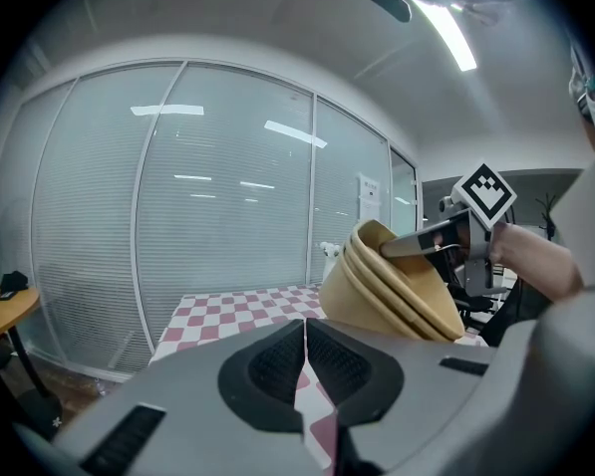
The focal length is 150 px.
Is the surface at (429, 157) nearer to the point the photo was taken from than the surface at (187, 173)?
no
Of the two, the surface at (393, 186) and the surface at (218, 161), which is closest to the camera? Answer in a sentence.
The surface at (218, 161) is the nearer one.
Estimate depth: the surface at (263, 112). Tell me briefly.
Somewhere near 87.8 centimetres.
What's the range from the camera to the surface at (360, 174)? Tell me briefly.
About 130.2 centimetres from the camera.
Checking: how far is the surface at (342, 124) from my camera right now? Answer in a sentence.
It's 119.4 centimetres away.
